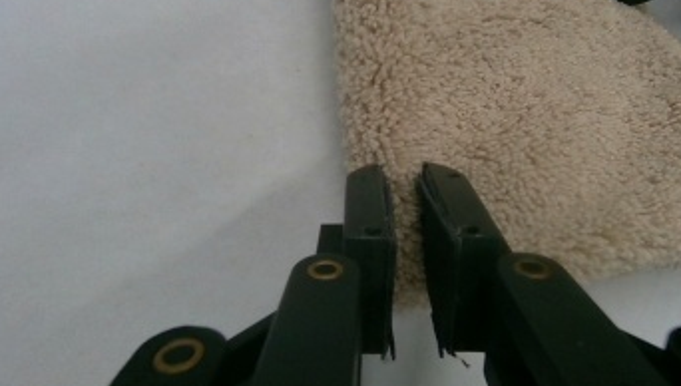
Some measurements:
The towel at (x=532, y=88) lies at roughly 10.3 cm from the camera.
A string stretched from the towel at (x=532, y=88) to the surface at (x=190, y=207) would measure 8.9 cm.
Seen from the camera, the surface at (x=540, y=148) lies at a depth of 9.8 cm.
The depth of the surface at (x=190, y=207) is 10.6 cm.
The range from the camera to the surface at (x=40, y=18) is 12.0 cm.
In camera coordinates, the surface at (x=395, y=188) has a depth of 9.0 cm.
